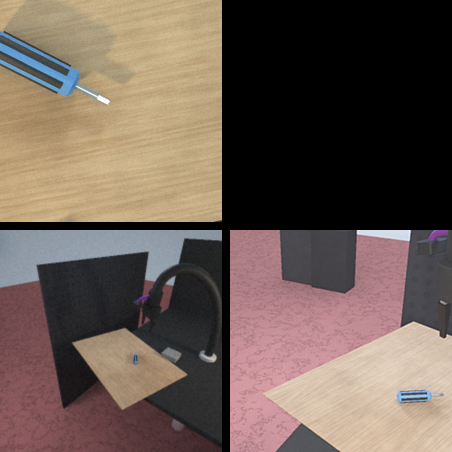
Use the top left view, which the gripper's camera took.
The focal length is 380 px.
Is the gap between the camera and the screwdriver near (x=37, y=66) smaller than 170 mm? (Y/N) N
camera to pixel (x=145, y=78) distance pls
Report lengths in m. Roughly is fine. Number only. 0.32
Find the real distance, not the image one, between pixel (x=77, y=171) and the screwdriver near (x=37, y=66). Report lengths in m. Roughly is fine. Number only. 0.10
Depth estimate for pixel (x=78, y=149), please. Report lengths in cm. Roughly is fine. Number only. 33
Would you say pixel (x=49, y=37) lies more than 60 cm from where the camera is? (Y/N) N
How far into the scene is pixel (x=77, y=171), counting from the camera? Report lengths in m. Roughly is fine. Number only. 0.33
